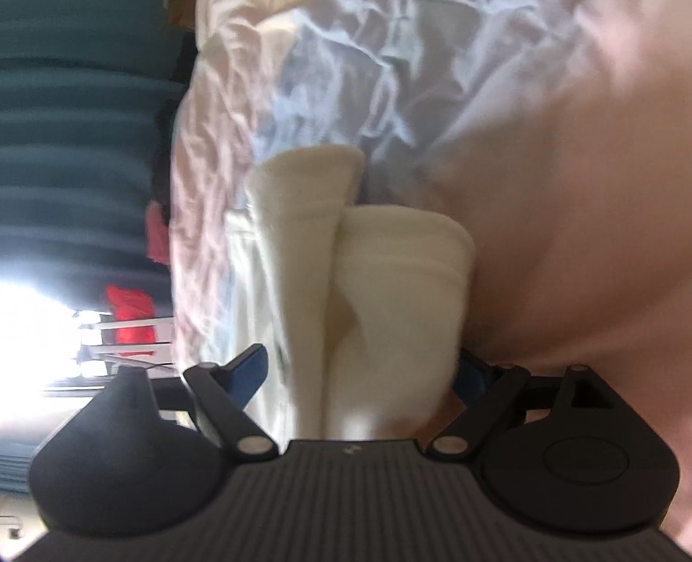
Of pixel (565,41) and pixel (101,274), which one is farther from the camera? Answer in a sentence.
Pixel (101,274) lies farther out.

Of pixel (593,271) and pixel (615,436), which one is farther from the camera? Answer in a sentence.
Pixel (593,271) lies farther out.

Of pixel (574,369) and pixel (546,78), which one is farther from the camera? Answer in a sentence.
Pixel (546,78) lies farther out.

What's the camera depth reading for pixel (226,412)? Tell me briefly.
7 cm, roughly.

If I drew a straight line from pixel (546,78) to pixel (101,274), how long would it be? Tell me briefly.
approx 172 cm

